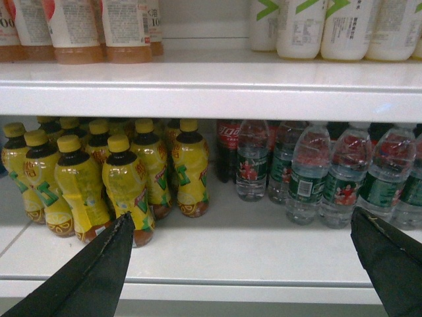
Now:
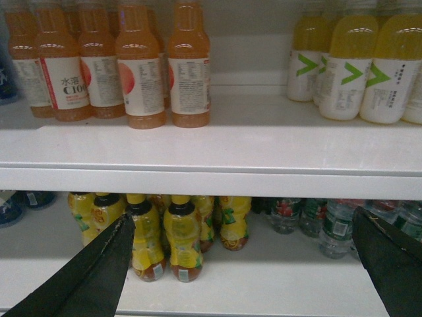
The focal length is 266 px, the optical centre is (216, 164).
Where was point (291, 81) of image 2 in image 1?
[252, 28]
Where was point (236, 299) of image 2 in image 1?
[187, 265]
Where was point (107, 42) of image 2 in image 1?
out of view
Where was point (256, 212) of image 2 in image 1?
[223, 181]
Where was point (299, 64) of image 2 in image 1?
[258, 6]
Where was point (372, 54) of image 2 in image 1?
out of view
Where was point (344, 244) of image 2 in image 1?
[311, 207]
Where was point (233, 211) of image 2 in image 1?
[185, 169]
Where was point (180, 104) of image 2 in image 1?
[112, 34]
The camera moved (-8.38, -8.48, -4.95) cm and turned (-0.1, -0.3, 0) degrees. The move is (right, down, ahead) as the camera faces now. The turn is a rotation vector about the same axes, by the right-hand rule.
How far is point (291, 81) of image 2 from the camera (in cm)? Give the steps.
Match in image 1: (252, 28)
Lens distortion: small
Corrected for the turn = (252, 28) rotated by (0.1, 0.3, 0) degrees = (253, 27)
Shift in y = 27 - 81 = -54 px
Pixels from centre = 27 - 164 = -137 px
Depth = (focal length · move down - pixels from centre · move ahead) / shift = (266 · (-8.48) - (-137) · (-4.95)) / (-54) = (-2255.68 - 678.15) / (-54) = -2933.83 / (-54) = 54.3 cm
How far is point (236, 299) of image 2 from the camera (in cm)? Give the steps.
Match in image 1: (187, 265)
Lens distortion: small
Corrected for the turn = (187, 265) rotated by (0.1, 0.3, 0) degrees = (188, 264)
Shift in x = 188 - 236 = -48 px
Pixels from centre = 188 - 216 = -28 px
Depth = (focal length · move right - pixels from centre · move ahead) / shift = (266 · (-8.38) - (-28) · (-4.95)) / (-48) = (-2229.08 - 138.6) / (-48) = -2367.68 / (-48) = 49.3 cm
